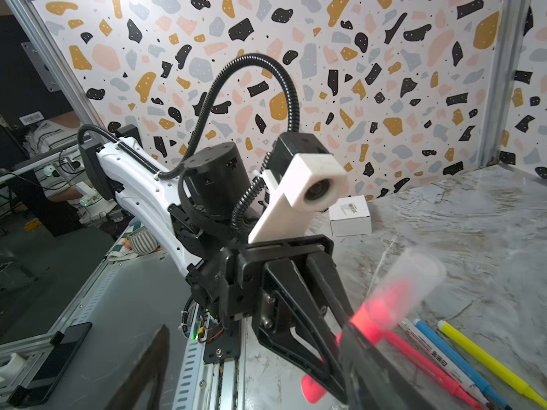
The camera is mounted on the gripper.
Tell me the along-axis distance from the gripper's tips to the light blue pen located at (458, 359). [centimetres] 13.2 centimetres.
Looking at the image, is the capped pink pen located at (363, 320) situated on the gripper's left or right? Right.
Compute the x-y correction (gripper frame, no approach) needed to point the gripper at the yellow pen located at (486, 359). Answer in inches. 12.0 inches to the right and 8.6 inches down.
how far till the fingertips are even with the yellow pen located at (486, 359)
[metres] 0.127 metres.
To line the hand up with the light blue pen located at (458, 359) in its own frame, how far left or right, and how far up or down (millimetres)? 274 millimetres to the right and 227 millimetres down.
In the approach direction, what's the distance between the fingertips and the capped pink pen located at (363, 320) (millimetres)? 14 millimetres.
